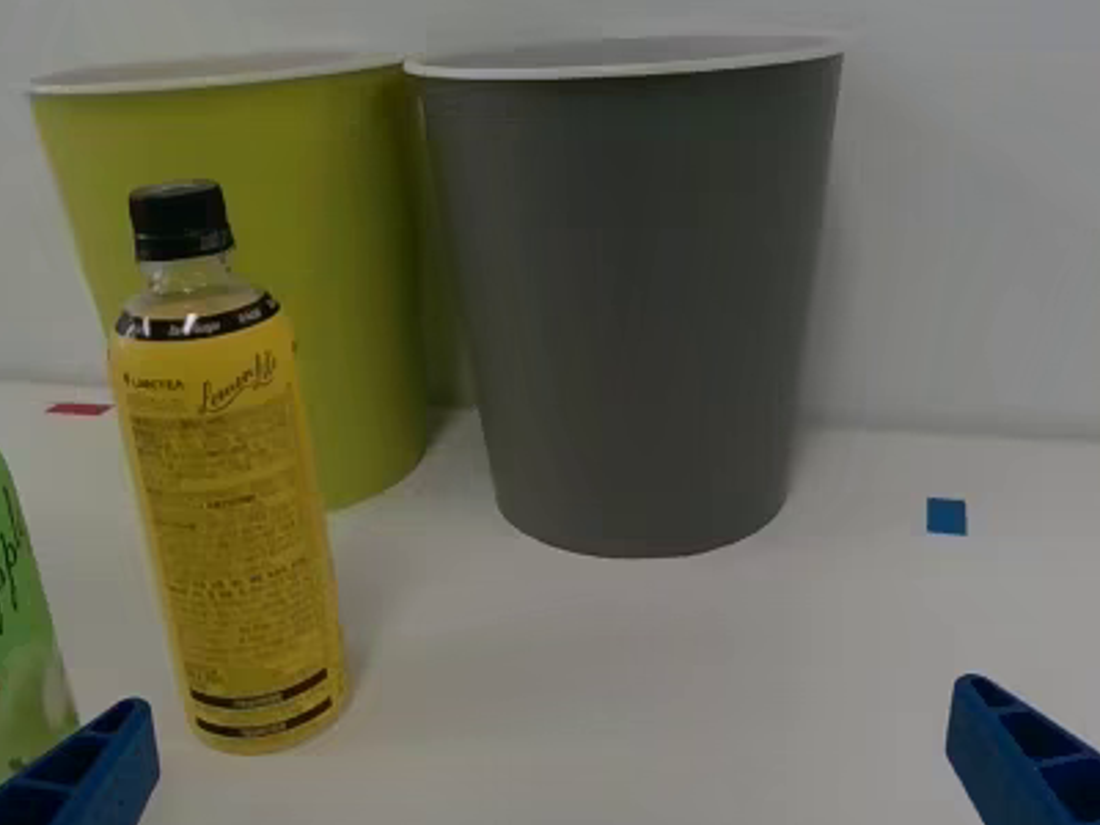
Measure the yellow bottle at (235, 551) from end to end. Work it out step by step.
Real span ≈ 20.5 cm
Edges: (172, 185), (270, 749)
Apparent span = sqrt((270 - 172)^2 + (749 - 185)^2) = 572 px
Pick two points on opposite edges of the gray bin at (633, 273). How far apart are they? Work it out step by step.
Real span ≈ 15.8 cm
Edges: (463, 297), (807, 297)
Apparent span = 807 - 463 = 344 px
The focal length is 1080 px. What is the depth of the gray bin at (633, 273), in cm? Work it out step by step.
Depth = focal length * real span / apparent span = 1080 * 15.8 / 344 = 49.6 cm
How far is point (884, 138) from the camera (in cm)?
58.3
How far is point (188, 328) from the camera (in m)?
0.347
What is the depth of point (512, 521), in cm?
55.6
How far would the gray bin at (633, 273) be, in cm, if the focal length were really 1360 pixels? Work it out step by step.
Depth = focal length * real span / apparent span = 1360 * 15.8 / 344 = 62.5 cm
